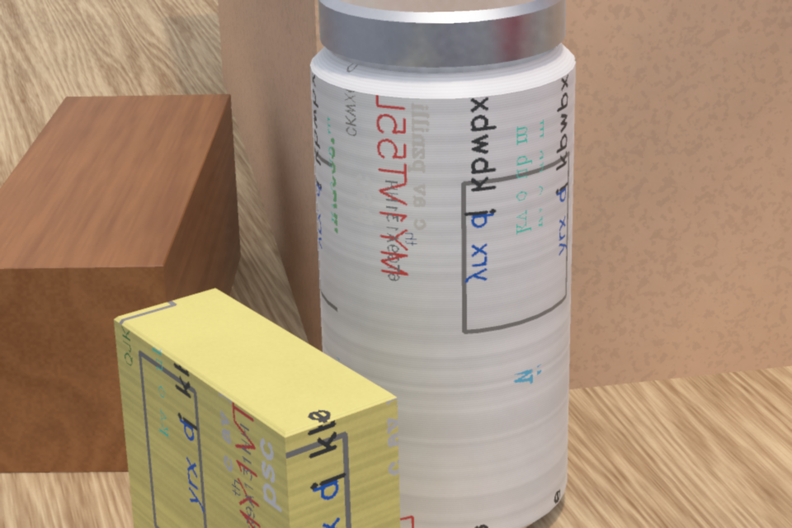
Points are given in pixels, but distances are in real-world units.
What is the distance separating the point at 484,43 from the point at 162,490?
0.132 m

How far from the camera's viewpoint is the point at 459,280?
0.411 meters

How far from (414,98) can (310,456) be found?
0.101 meters

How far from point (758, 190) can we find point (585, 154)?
6.0cm

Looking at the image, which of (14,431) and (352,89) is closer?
(352,89)

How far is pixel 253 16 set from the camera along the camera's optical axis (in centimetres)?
66.8

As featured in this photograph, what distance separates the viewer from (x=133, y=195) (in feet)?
1.702

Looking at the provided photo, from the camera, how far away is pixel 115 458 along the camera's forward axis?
48.9 cm

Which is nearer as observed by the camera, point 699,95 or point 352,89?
point 352,89

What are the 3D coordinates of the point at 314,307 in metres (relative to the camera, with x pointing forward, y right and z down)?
(0.543, -0.027, 0.014)

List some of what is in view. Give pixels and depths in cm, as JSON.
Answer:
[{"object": "jar", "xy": [452, 241], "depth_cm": 40.7}]

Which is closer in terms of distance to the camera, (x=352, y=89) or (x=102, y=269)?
(x=352, y=89)

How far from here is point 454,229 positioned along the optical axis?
15.96 inches

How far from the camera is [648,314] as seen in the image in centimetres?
53.0

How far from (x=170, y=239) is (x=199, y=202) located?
0.055 meters

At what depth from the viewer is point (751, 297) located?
53.4 centimetres

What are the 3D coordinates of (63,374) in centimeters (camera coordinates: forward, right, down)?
(47.8, -9.8, 3.3)

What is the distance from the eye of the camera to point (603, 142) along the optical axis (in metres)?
0.504
